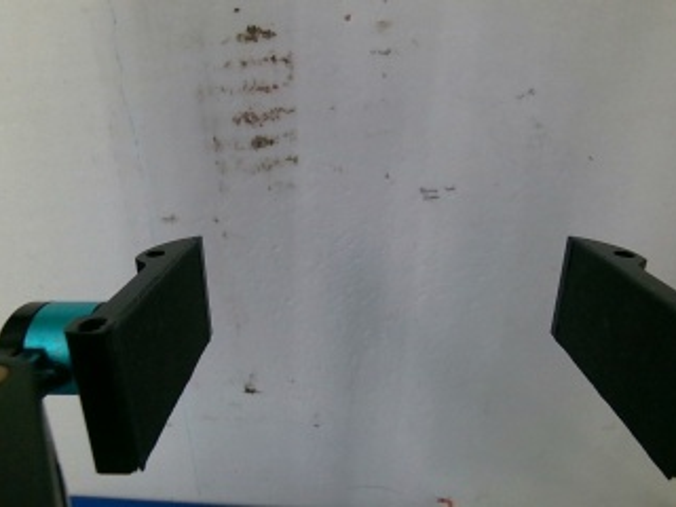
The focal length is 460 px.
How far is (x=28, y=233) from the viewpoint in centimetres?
23.3

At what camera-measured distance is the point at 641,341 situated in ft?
0.260

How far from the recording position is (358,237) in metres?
0.221

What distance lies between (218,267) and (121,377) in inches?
6.45

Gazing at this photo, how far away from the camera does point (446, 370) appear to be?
24.2 centimetres

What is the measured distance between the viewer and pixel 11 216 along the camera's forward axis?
0.755ft

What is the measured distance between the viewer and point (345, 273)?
0.746 ft

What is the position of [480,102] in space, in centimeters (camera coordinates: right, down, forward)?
(6.2, -6.5, 19.7)

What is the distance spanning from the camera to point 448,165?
0.207 metres

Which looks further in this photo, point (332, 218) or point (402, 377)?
point (402, 377)

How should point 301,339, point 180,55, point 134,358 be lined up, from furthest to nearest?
point 301,339, point 180,55, point 134,358

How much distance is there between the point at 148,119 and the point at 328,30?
0.090 m

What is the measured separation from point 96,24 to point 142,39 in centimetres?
2.1

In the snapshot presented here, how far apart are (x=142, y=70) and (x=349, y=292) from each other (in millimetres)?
139

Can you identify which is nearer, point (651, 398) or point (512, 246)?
point (651, 398)

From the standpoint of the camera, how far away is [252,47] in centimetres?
19.6

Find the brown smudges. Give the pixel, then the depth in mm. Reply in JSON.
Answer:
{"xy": [254, 113], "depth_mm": 205}

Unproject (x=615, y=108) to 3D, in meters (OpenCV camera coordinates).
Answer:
(0.119, -0.062, 0.194)
